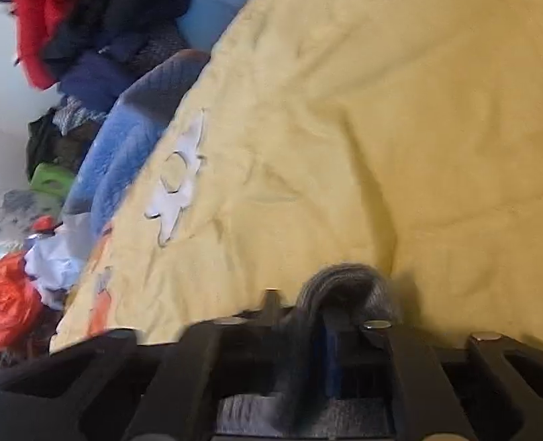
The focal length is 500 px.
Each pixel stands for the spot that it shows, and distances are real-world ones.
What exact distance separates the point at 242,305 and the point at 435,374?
15.0 cm

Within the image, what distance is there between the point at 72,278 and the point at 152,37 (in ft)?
2.824

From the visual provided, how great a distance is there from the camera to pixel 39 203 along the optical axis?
2.197 metres

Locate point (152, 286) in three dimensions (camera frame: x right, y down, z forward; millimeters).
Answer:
(-80, 44, 327)

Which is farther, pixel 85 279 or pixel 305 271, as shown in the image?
pixel 85 279

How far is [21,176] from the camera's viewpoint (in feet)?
8.222

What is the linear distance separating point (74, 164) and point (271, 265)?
2.259 m

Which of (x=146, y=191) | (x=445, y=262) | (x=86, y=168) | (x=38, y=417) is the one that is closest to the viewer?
(x=38, y=417)

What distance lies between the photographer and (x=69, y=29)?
1.267m

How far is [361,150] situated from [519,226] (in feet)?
0.245

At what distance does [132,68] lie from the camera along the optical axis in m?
1.344

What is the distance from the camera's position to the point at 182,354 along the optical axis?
0.085 metres

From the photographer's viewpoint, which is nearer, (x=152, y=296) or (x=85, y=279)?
(x=152, y=296)

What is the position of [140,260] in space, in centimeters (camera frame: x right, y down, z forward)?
(-9.8, 3.1, 36.6)

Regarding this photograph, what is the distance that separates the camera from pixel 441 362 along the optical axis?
82 mm

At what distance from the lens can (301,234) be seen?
194 millimetres

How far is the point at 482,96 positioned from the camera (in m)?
0.130

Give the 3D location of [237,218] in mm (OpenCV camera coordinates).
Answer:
(-16, -1, 242)

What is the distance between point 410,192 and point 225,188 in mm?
135

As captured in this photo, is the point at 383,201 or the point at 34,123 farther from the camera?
the point at 34,123

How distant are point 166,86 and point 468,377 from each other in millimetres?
636

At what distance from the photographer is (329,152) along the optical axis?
190 mm

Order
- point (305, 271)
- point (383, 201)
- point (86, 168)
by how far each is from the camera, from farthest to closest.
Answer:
point (86, 168), point (305, 271), point (383, 201)
